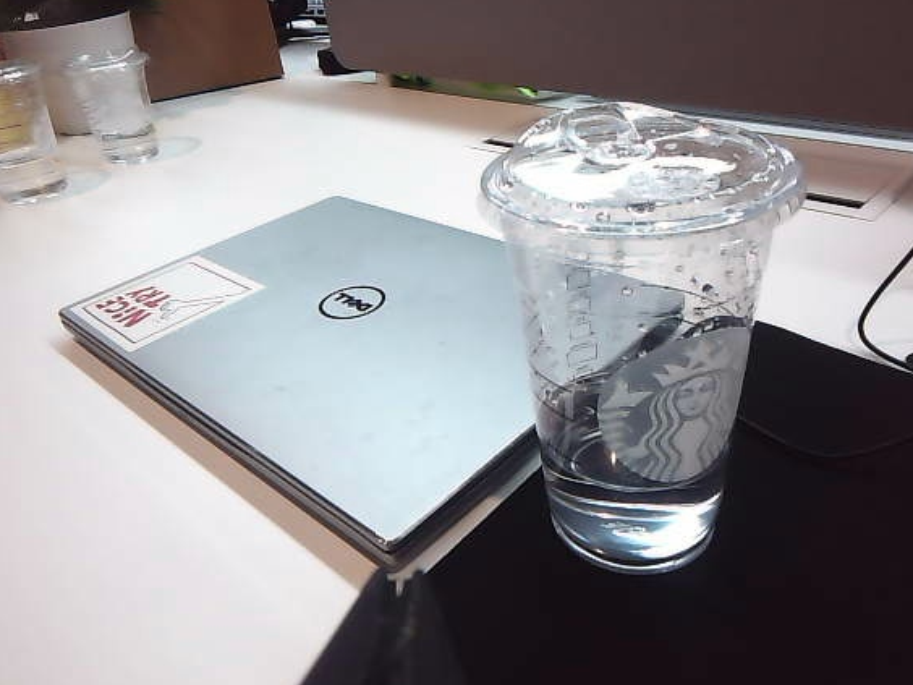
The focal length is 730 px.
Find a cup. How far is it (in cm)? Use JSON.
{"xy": [640, 334], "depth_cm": 21.4}
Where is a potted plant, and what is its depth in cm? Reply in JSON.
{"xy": [65, 41], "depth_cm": 88.8}
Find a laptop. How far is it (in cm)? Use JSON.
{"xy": [334, 348], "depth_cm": 40.3}
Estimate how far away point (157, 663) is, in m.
0.263
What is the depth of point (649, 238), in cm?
19.4
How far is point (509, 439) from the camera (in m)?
0.322
